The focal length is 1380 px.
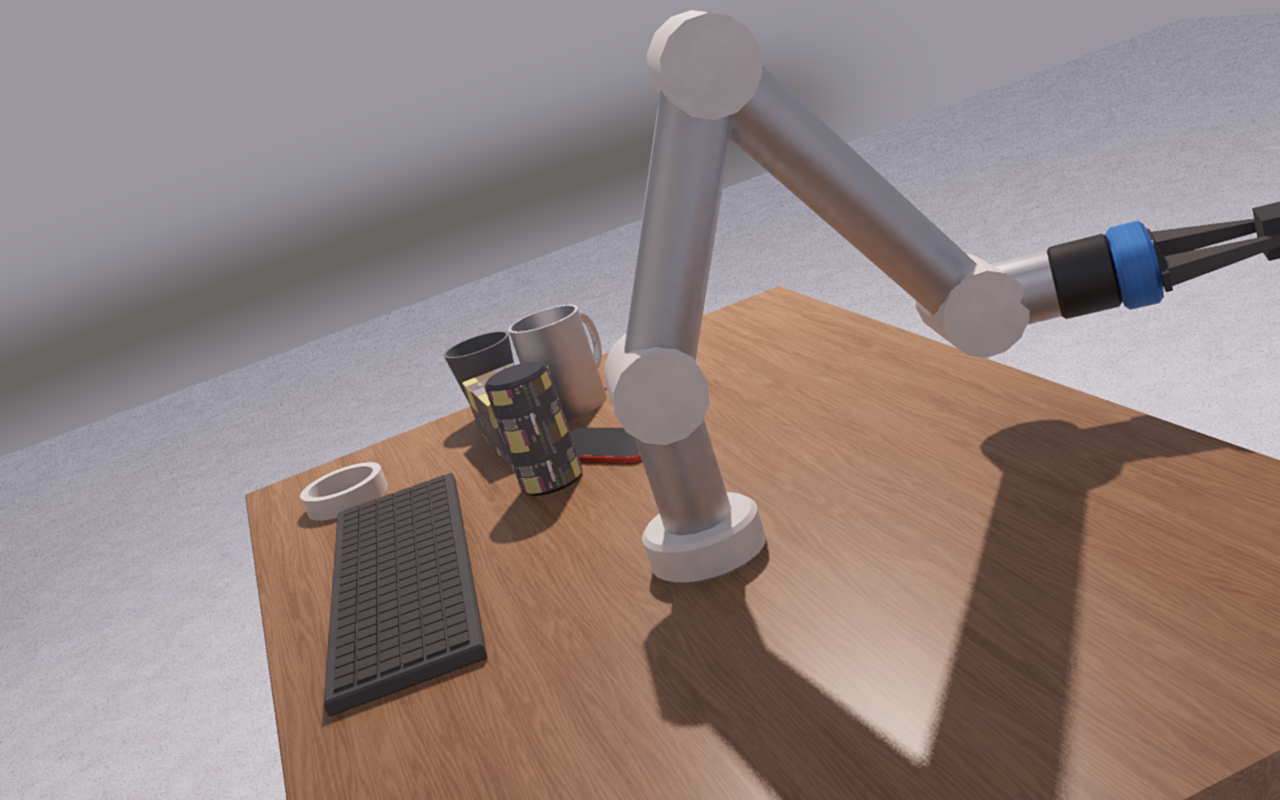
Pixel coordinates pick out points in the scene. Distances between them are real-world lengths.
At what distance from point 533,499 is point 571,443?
6.7 cm

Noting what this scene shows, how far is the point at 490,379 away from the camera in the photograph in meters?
1.369

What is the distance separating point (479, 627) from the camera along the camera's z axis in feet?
3.630

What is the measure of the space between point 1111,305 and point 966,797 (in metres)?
0.526

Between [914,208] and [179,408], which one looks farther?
[179,408]

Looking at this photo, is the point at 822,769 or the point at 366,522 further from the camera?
the point at 366,522

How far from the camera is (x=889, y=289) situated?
160.87 inches

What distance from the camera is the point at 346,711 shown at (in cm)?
106.7

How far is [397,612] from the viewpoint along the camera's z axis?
117.2cm

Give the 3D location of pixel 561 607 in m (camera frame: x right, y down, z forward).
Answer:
(-0.064, 0.169, 1.125)

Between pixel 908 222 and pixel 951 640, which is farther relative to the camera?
pixel 908 222

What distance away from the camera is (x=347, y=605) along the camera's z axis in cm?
121.9

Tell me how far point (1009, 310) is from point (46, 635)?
304.0cm

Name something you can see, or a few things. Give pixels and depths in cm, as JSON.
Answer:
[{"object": "keyboard", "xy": [400, 595], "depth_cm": 120.4}]

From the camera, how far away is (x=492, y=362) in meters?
1.625

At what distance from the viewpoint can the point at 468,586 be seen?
3.889 ft

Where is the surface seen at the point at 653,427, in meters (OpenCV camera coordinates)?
(0.010, 0.021, 1.052)

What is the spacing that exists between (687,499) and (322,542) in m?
0.518
